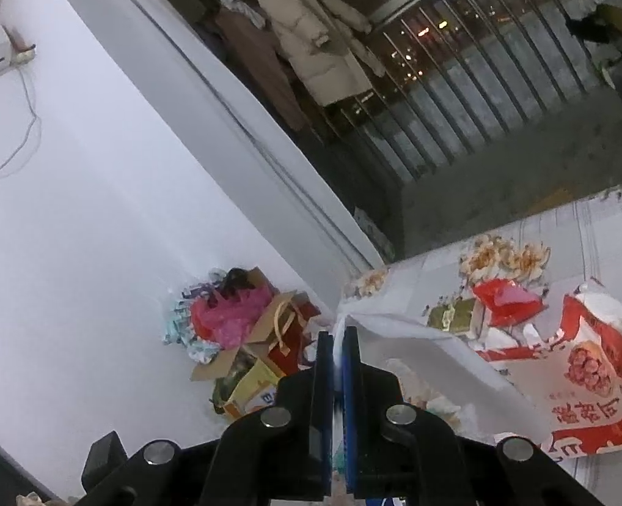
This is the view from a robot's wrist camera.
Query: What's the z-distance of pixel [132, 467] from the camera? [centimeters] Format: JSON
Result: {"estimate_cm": 6.3}
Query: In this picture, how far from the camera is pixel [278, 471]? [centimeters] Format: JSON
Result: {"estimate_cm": 7.1}
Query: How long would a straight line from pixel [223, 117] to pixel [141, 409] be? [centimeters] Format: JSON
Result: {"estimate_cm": 132.9}
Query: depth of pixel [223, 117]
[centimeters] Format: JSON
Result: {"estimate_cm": 149.1}
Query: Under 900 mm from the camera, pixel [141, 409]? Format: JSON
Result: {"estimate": false}
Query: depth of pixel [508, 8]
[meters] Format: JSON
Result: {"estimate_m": 1.659}
